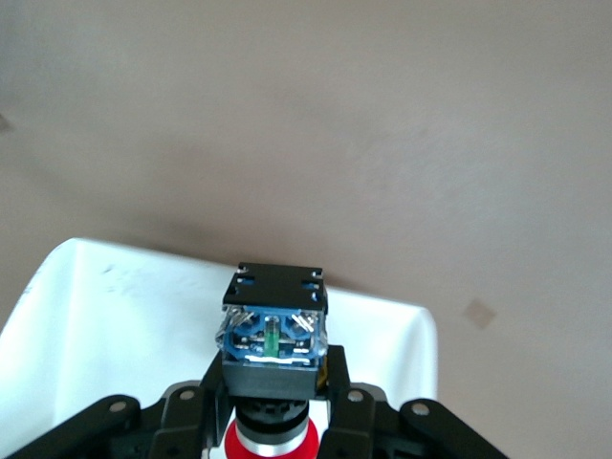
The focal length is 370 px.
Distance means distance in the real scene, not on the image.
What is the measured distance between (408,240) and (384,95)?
152 mm

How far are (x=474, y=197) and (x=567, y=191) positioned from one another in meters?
0.093

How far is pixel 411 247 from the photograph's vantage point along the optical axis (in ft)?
1.282

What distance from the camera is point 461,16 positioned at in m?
0.365

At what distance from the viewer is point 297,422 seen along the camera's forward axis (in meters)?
0.138

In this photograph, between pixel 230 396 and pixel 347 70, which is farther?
pixel 347 70

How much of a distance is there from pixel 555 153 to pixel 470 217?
0.104m

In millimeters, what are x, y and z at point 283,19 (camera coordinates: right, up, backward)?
(-25, 211, -367)

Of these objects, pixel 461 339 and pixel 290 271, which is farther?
pixel 461 339

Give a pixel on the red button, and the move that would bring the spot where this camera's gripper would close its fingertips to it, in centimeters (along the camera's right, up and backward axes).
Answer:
(273,442), offset (-0.2, -1.9, 2.7)

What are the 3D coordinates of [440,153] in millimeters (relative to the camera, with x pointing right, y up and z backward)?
(136, 80, -380)

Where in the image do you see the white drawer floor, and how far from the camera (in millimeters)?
(106, 325), 280 millimeters

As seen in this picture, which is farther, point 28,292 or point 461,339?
point 461,339

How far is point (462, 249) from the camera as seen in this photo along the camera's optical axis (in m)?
0.387

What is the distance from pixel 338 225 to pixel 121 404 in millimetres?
302

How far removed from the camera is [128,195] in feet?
1.300

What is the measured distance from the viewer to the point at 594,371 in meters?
0.390

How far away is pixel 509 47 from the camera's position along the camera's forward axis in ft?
1.198

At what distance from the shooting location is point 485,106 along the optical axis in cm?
37.2
